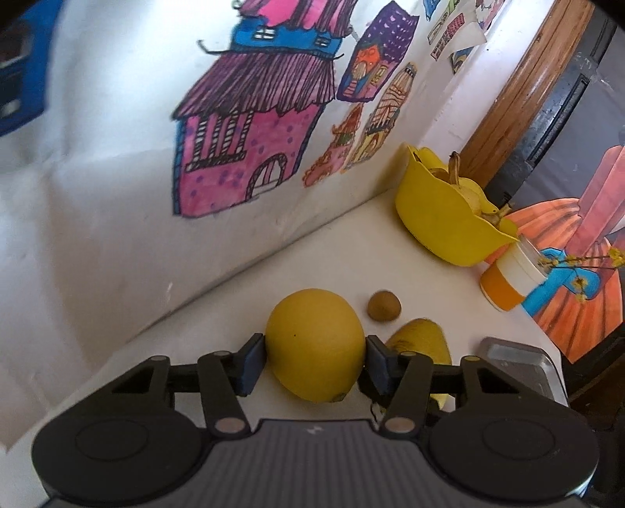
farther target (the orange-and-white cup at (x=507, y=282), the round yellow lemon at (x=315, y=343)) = orange-and-white cup
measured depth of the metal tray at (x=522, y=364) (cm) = 29.5
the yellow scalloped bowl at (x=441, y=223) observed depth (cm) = 32.5
